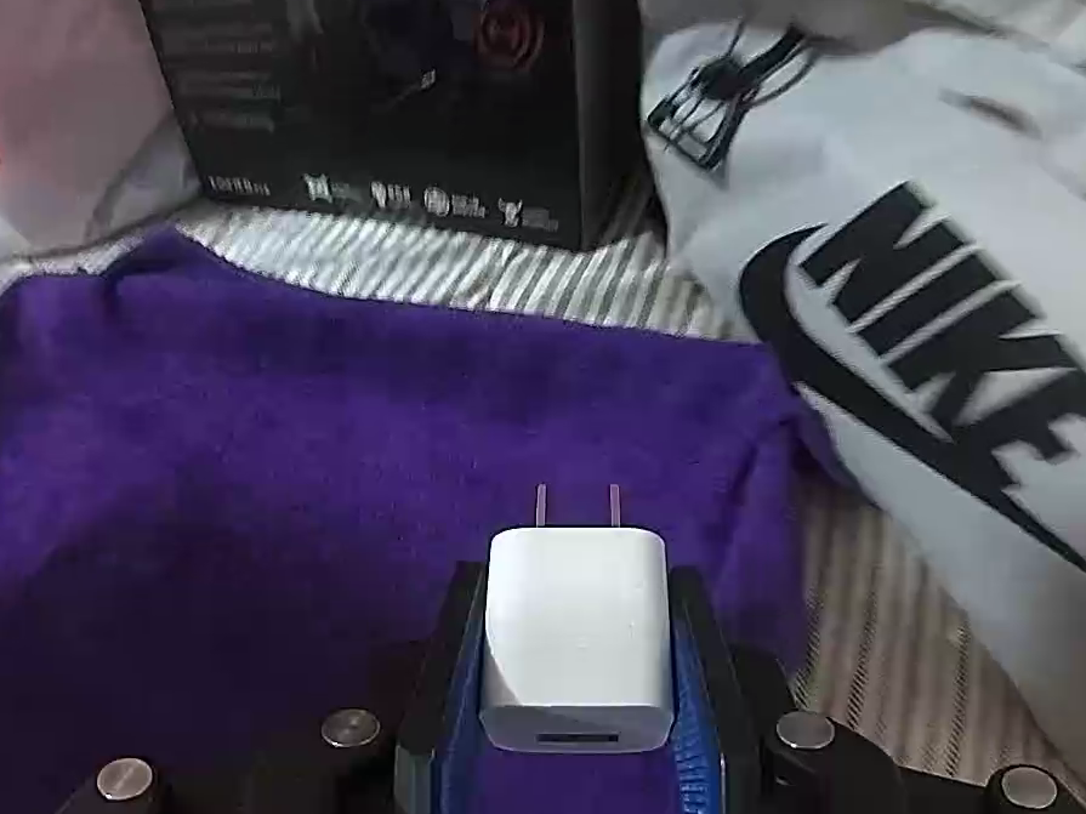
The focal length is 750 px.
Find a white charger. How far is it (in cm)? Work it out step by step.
Location: (573, 598)
Endpoints: (484, 621), (668, 619)
Apparent size = √((668 - 484)² + (621 - 619)²) = 184 px
True size ≈ 2.6 cm
Distance from the camera = focal length × true size / apparent size = 750 × 2.6 / 184 = 10.6 cm
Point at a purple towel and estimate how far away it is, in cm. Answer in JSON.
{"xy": [154, 527], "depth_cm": 21.9}
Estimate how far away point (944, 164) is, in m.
0.158
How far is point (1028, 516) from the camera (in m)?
0.144
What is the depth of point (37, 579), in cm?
20.5
